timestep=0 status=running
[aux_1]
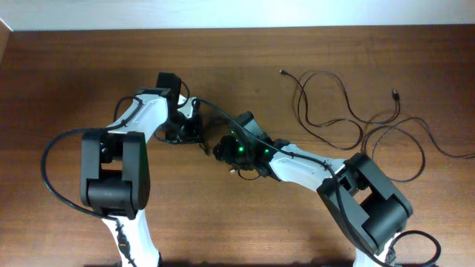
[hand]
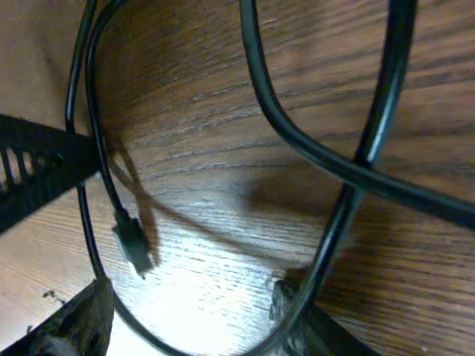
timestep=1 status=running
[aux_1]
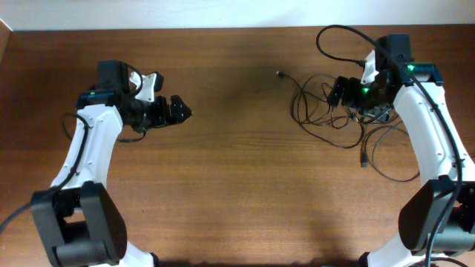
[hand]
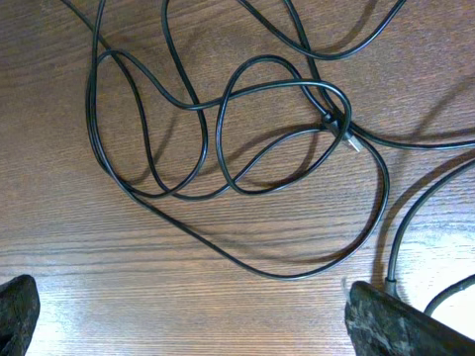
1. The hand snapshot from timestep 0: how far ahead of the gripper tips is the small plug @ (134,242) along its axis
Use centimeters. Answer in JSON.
{"estimate_cm": 3.9}
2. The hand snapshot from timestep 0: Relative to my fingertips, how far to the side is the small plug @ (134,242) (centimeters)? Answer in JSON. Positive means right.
{"right_cm": -2.6}
